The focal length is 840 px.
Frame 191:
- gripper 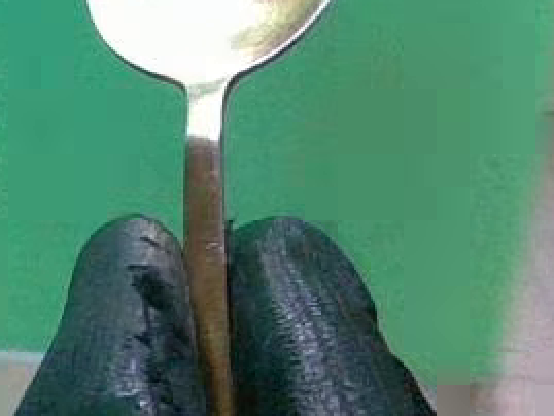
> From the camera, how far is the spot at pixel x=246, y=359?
approx. 3.0 in
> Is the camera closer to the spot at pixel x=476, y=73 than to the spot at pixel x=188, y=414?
no
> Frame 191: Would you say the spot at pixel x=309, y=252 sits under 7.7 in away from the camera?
yes
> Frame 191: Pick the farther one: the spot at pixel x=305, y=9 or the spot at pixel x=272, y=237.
the spot at pixel x=305, y=9
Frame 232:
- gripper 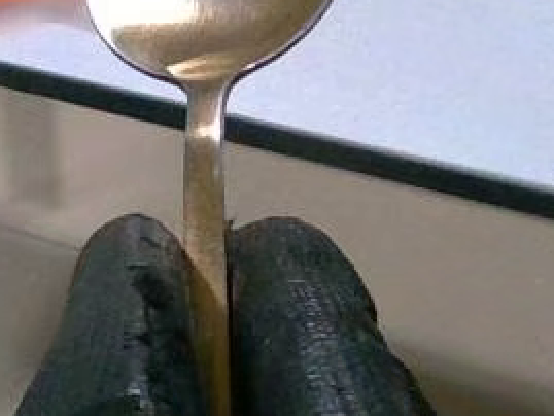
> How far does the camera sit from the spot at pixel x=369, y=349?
approx. 2.8 in
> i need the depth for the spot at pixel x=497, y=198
approx. 13.8 in
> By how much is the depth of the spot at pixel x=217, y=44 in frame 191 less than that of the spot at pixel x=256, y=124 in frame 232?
9.9 in
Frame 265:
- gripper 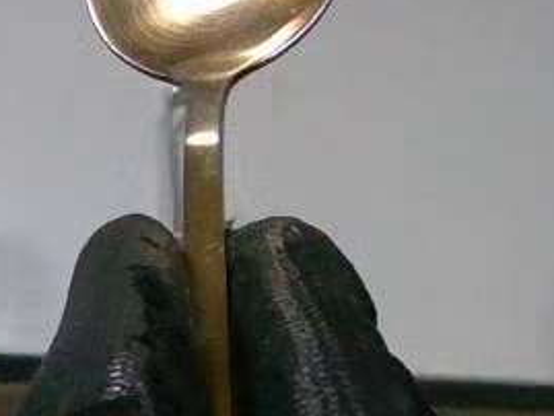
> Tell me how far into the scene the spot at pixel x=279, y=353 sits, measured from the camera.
approx. 2.9 in
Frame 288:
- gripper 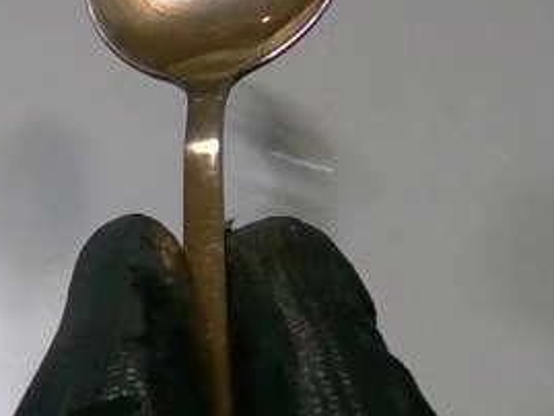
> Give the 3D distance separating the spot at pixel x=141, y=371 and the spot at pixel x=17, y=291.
approx. 7.3 in
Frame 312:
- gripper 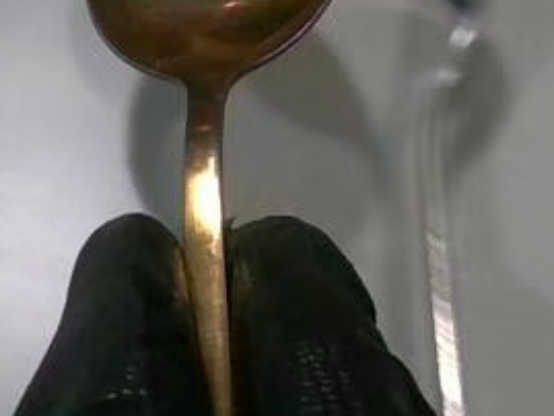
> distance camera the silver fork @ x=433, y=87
approx. 5.7 in
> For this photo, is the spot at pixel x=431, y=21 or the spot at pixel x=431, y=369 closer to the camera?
the spot at pixel x=431, y=369
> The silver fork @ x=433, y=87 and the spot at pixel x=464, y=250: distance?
approx. 1.2 in
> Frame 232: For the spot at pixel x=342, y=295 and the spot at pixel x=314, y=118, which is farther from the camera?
the spot at pixel x=314, y=118
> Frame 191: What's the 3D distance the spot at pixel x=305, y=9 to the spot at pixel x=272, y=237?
approx. 1.6 in
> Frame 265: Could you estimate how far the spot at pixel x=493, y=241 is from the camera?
approx. 14.0 in
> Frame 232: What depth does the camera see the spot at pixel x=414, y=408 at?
approx. 2.6 in
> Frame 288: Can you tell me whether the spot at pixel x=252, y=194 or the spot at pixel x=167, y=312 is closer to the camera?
the spot at pixel x=167, y=312
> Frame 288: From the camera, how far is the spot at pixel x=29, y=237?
approx. 10.1 in
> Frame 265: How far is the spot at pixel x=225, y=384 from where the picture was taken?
approx. 3.2 in
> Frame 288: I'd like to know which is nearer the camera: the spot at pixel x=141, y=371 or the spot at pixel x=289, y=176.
the spot at pixel x=141, y=371
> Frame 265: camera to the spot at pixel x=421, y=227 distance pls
approx. 14.1 in
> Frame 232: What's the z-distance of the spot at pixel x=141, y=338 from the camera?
approx. 2.7 in
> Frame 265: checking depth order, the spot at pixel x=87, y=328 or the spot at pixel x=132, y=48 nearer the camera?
the spot at pixel x=87, y=328
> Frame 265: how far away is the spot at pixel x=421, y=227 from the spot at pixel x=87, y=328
approx. 11.6 in
